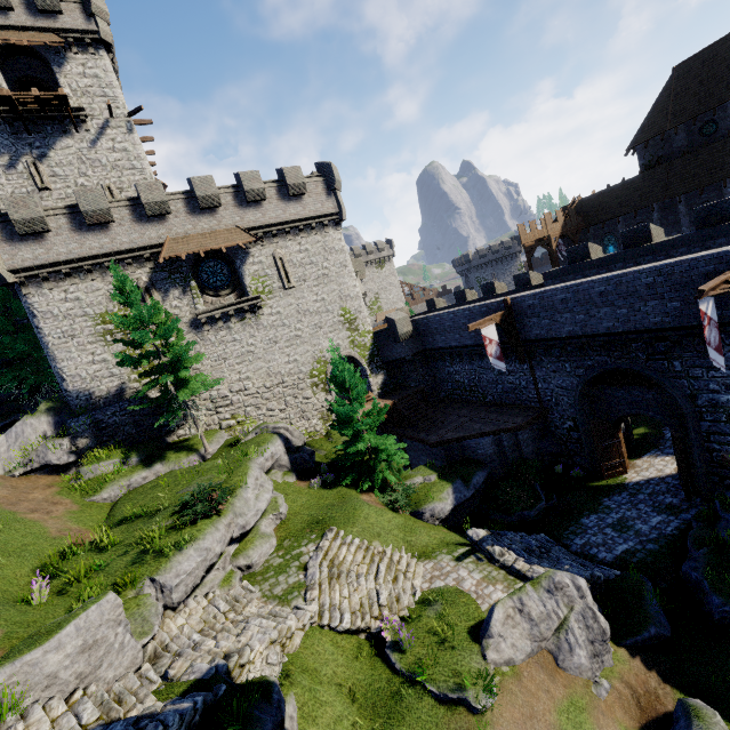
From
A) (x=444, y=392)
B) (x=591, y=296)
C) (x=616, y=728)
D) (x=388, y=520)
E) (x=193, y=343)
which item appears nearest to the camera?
(x=616, y=728)

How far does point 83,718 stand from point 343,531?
912 cm

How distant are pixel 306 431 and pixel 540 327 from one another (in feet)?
52.9

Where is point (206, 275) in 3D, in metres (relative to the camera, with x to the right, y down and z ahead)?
(-10.49, -5.89, 24.07)

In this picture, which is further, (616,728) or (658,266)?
(658,266)

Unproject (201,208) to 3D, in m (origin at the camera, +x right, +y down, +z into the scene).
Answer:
(-10.16, -9.72, 22.65)

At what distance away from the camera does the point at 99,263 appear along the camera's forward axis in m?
20.5

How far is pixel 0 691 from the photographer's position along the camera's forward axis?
6.99 m

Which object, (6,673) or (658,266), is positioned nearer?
(6,673)

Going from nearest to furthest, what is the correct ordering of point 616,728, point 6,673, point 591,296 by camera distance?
1. point 6,673
2. point 616,728
3. point 591,296

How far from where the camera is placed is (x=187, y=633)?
1004cm

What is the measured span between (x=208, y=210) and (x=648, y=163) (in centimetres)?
4117

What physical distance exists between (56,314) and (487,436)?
2492 centimetres

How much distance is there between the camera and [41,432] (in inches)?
760

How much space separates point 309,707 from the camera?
9.00 m

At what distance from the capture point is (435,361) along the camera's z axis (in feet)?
96.3

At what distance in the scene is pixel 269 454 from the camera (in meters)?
18.3

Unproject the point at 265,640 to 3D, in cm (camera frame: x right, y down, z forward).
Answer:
(-258, 711, 944)

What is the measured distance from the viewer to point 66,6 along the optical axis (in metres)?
24.1

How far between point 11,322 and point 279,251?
1891 cm

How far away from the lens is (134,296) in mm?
18051

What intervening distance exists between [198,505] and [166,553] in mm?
2224
